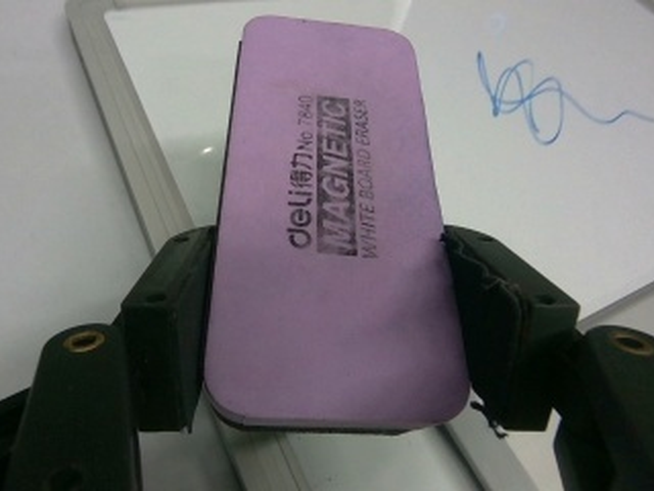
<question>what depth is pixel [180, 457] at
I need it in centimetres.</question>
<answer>Around 12.6 cm.</answer>
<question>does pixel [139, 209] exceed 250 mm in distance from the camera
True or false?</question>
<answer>False</answer>
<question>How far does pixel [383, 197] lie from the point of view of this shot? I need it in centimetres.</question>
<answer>Close to 9.3 cm.</answer>
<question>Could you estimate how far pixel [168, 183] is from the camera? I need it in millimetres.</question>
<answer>It's 172 mm away.</answer>
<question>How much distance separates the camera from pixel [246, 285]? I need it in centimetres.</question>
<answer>Close to 8.3 cm.</answer>
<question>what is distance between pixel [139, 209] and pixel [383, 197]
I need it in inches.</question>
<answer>Estimated: 4.2 in.</answer>
